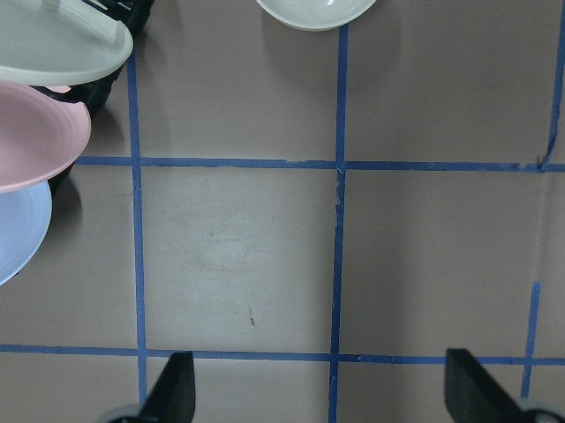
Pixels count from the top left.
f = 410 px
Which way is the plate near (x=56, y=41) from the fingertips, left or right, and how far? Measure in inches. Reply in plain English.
To line the gripper up with the plate near (x=56, y=41), it needs to move 9.4 inches to the left.
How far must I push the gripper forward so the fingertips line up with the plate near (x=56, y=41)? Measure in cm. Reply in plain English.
The fingertips would come level with the plate near (x=56, y=41) after a forward move of 26.1 centimetres.
